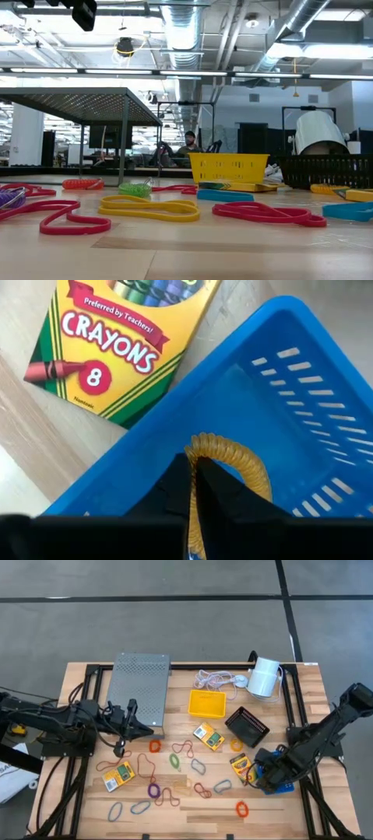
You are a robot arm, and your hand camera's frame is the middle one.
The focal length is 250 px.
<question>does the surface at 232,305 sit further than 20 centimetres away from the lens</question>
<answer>no</answer>
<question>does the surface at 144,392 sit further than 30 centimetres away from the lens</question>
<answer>no</answer>
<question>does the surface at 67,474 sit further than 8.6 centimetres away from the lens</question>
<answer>yes</answer>
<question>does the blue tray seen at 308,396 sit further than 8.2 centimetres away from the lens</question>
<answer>yes</answer>
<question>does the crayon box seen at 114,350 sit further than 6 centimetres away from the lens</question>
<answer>yes</answer>
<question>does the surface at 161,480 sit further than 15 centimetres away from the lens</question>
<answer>no</answer>
